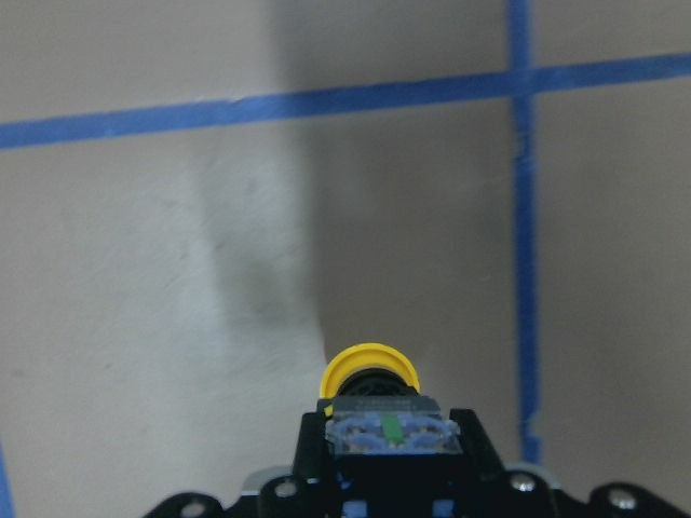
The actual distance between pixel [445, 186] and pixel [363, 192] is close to 35 mm.
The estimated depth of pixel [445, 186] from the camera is 214 mm.
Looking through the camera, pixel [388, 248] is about 218 mm away.
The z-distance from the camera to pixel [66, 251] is 214 mm.
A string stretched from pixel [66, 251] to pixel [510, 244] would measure 191 mm.
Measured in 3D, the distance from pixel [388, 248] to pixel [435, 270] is 23 mm.
